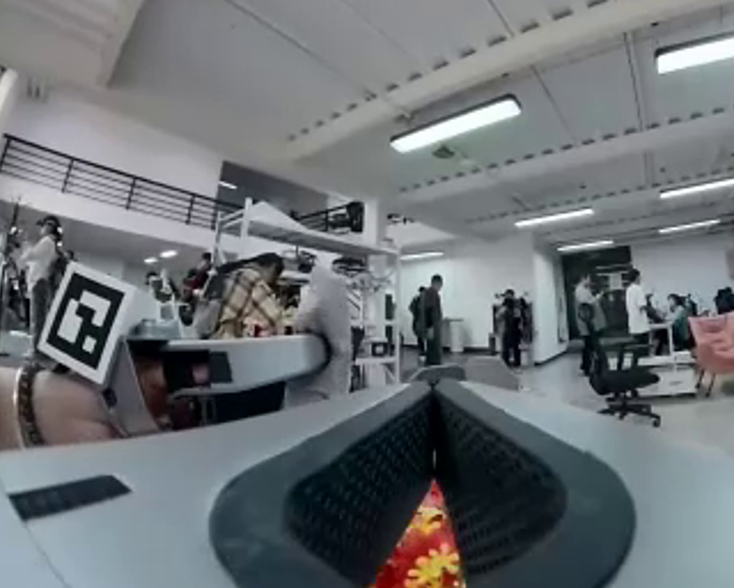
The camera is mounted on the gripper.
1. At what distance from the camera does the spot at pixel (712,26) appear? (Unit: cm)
around 120.0 cm
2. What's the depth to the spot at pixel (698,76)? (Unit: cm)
around 172.7 cm
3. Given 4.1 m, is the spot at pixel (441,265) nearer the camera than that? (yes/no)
no
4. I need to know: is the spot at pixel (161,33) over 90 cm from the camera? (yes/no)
yes
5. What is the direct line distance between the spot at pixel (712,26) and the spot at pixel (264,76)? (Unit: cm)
around 362.8 cm
